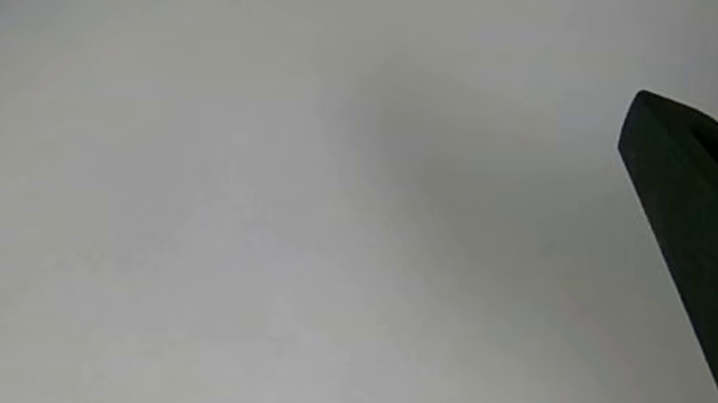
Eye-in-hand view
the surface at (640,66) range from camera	28.5 centimetres
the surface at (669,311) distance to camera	27.6 centimetres
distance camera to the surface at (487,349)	28.0 centimetres
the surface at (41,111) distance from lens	30.7 centimetres
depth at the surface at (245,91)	29.9 centimetres
